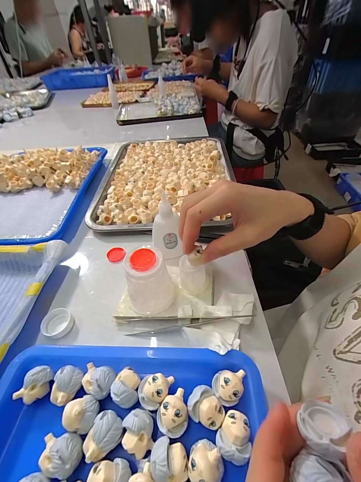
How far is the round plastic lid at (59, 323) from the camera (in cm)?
23.6
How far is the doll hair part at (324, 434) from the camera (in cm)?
10.7
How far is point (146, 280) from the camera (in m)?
0.204
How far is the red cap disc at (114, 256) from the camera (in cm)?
30.9
